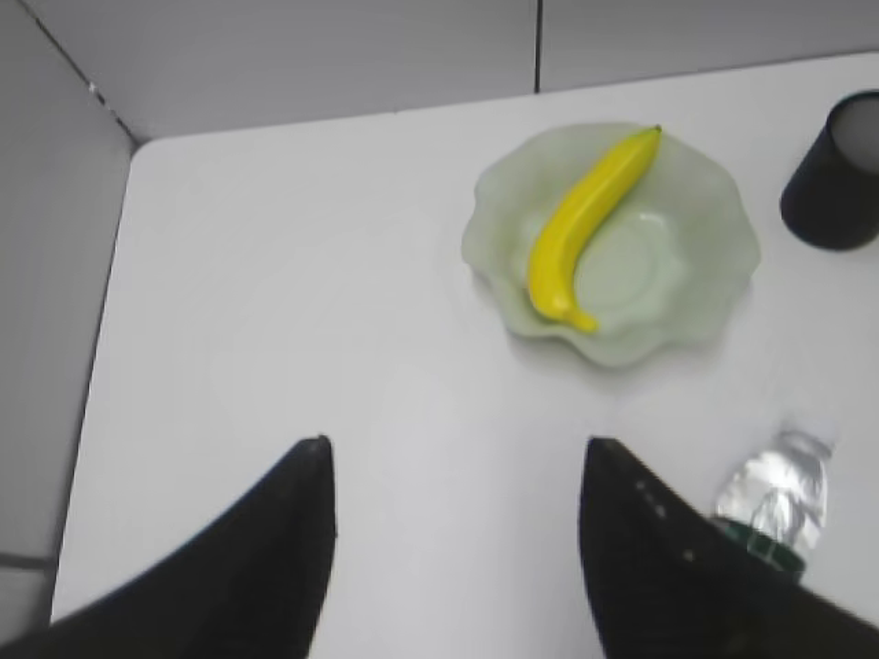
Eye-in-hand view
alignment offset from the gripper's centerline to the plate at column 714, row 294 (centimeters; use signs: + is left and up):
-19.6, -9.9
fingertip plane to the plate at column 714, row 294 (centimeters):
36.5
